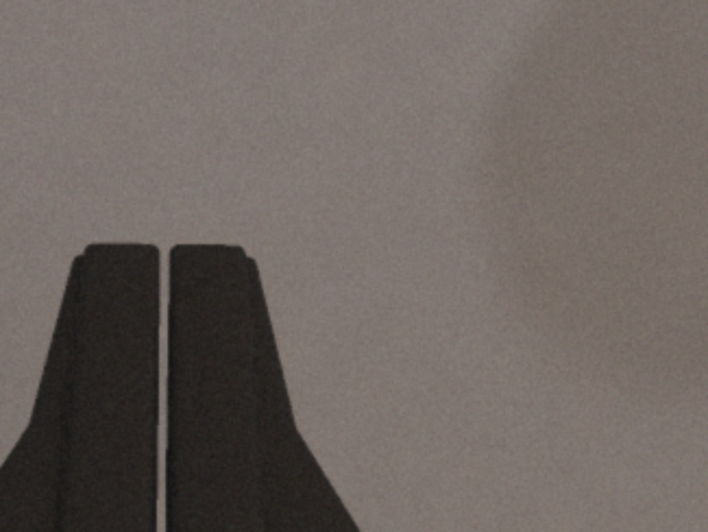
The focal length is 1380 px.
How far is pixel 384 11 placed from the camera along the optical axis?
0.274 meters

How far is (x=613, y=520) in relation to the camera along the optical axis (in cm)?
28.8

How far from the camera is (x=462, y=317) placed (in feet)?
0.915

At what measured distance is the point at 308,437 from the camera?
0.890ft

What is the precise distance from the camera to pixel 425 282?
277 mm

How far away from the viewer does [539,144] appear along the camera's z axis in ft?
0.926

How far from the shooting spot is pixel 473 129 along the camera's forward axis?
27.9 cm
